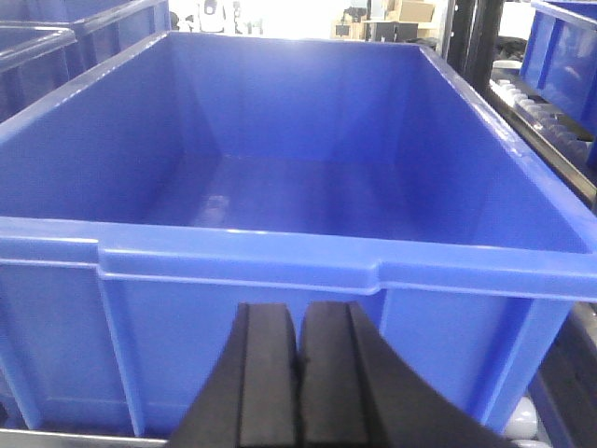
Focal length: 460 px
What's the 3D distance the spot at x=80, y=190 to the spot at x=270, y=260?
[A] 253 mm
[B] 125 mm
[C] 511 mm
[A]
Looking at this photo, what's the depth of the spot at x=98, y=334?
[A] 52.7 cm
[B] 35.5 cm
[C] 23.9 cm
[C]
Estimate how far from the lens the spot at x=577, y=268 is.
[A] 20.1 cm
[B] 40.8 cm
[A]
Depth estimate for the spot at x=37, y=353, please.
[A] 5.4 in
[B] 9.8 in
[B]
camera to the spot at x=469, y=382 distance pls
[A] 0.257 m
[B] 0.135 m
[A]
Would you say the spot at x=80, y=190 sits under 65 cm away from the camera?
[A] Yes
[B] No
[A]
